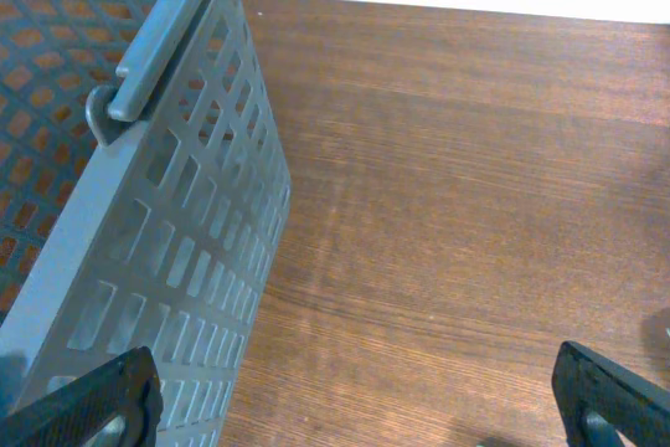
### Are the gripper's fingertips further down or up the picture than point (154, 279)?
down

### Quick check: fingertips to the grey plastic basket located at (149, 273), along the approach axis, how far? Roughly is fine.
~4 inches

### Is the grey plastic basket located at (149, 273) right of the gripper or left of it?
left

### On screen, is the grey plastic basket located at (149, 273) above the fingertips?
yes

